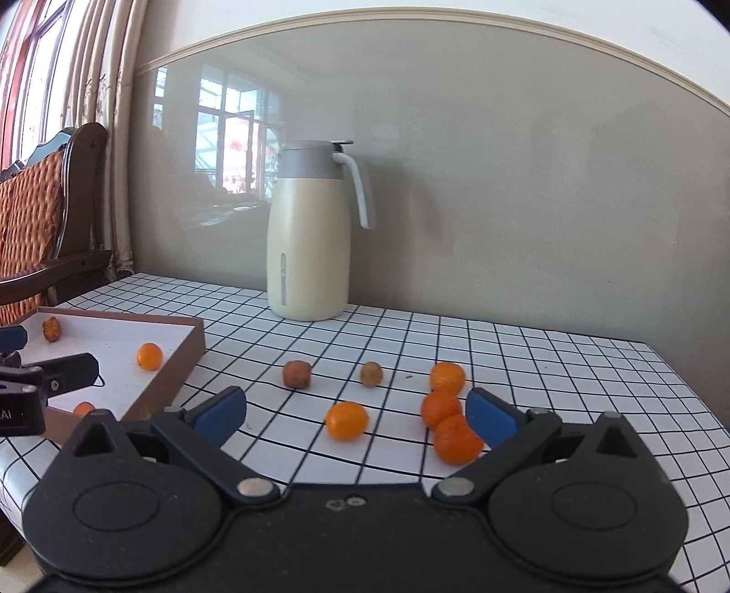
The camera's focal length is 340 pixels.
Suppose the lens is sharp at the distance of the cream thermos jug. Is the round orange fruit at (346, 421) blurry from being behind the focus or in front of the focus? -> in front of the focus
If the round orange fruit at (346, 421) and the cream thermos jug swapped places, would the round orange fruit at (346, 421) look smaller to the camera afterward? -> yes
